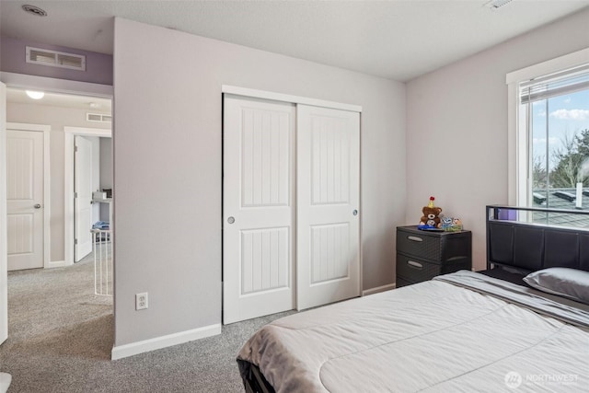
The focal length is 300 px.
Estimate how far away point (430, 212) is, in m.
3.045
